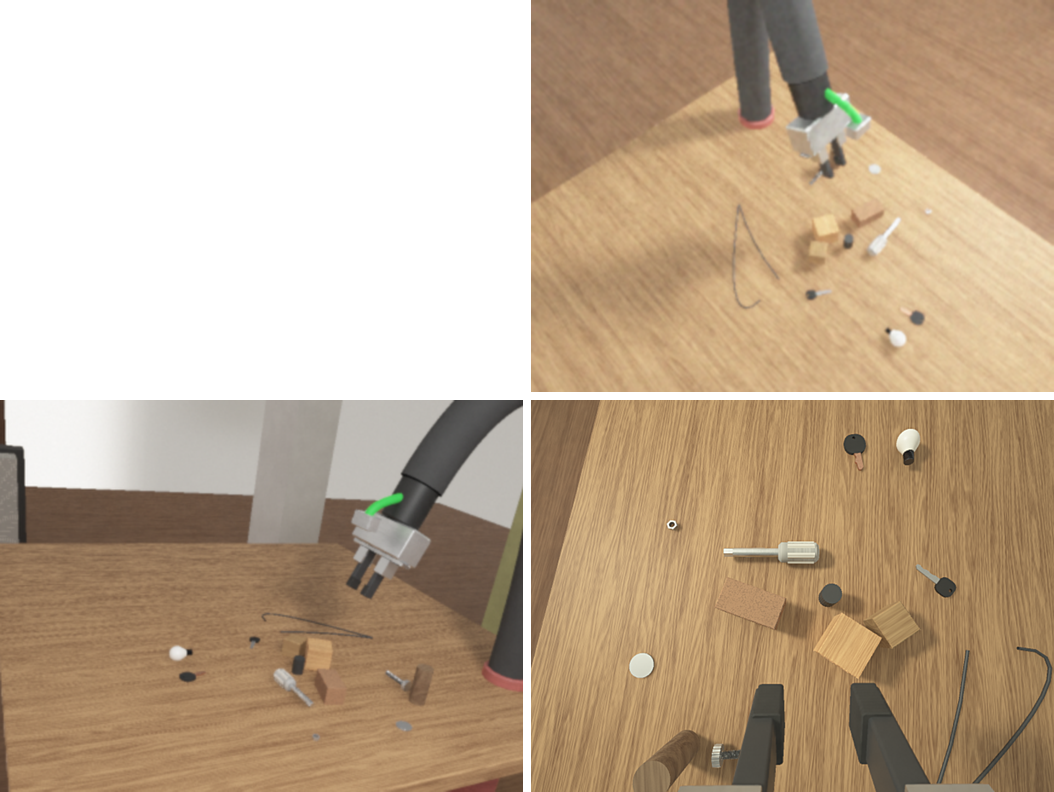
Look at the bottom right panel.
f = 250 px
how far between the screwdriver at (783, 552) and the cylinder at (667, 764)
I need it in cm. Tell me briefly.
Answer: distance from the screwdriver at (783, 552) to the cylinder at (667, 764) is roughly 20.6 cm
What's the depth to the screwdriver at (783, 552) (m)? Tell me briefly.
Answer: Relative to the camera, the screwdriver at (783, 552) sits at a depth of 0.260 m.
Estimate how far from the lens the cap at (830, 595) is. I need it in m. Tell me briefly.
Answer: The distance between the lens and the cap at (830, 595) is 0.246 m.
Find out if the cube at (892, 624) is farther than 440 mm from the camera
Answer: no
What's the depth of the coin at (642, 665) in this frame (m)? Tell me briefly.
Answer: The coin at (642, 665) sits 0.257 m from the camera.
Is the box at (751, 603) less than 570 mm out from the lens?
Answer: yes
